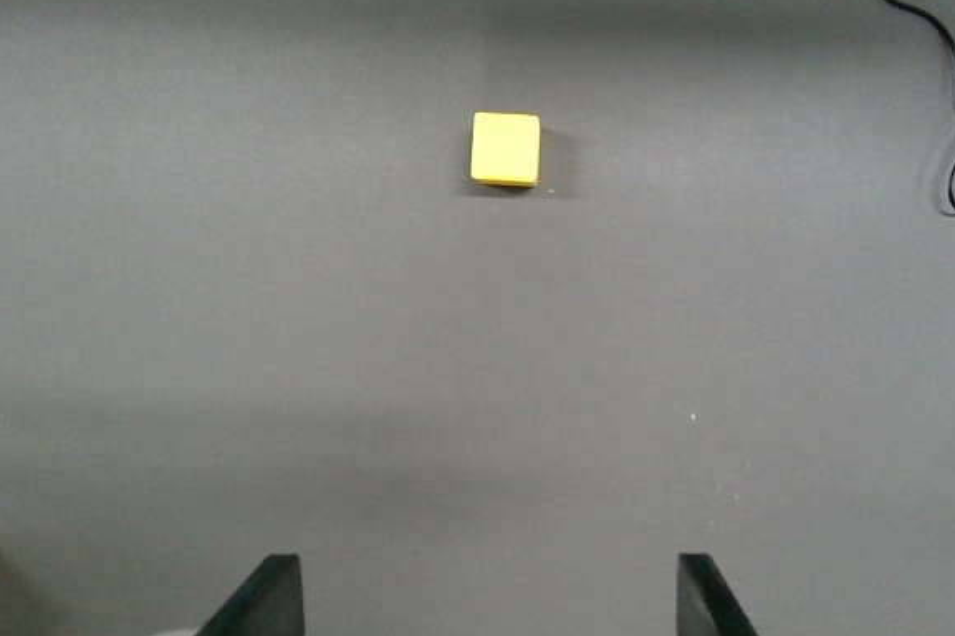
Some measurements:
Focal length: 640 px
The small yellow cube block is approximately 5.2 centimetres in width.
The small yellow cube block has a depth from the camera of 48.9 centimetres.
